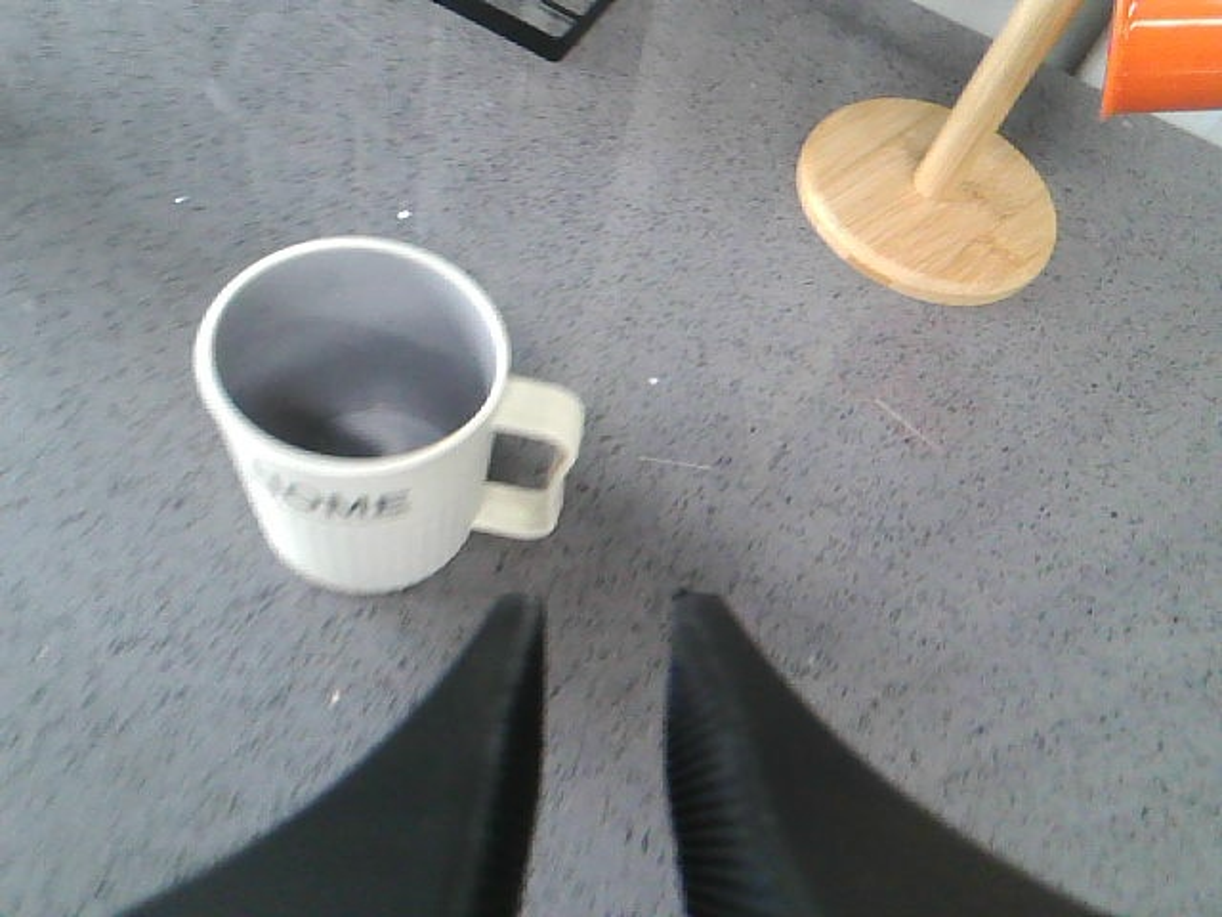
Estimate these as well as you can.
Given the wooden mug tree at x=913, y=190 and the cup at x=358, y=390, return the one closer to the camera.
Should be the cup.

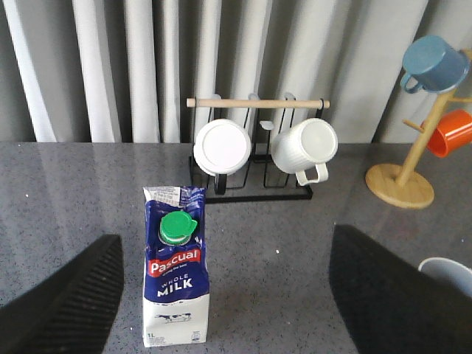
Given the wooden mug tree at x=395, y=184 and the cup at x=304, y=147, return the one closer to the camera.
Should be the cup.

